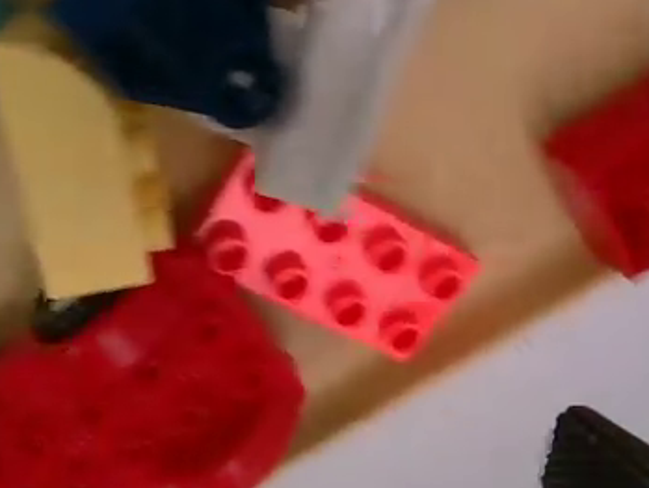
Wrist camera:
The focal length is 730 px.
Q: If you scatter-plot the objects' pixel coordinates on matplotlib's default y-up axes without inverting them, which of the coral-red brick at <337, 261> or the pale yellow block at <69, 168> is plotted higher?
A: the coral-red brick
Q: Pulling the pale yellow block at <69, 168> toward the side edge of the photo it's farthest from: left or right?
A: right
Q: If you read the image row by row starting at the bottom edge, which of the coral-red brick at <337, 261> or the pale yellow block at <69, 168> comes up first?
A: the coral-red brick
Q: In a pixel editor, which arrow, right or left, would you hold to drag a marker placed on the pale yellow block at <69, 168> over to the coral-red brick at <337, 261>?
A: right
